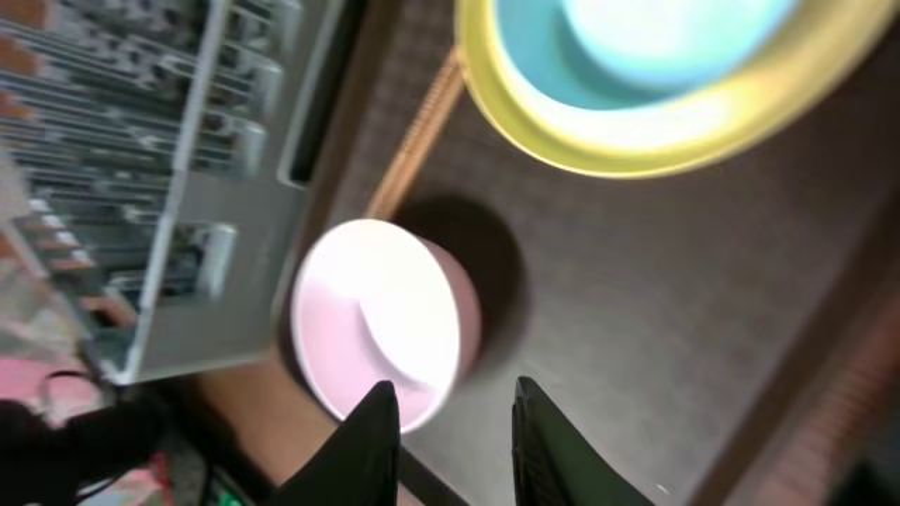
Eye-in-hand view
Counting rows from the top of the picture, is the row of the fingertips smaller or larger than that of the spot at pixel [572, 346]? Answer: larger
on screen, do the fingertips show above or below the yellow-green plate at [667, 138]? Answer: below
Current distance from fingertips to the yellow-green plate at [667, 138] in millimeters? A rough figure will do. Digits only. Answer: 180
